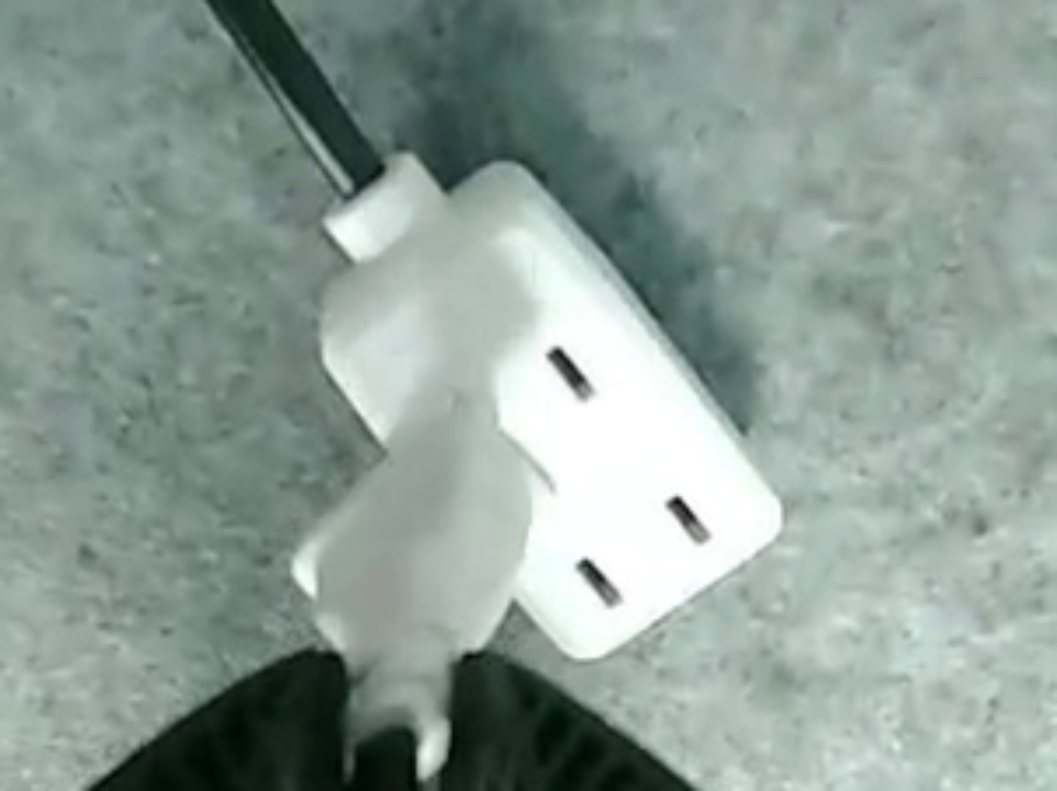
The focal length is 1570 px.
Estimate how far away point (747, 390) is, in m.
0.181
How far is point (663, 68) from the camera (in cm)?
16.8
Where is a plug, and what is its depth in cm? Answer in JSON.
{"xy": [470, 299], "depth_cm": 15.7}
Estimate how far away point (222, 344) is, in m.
0.179
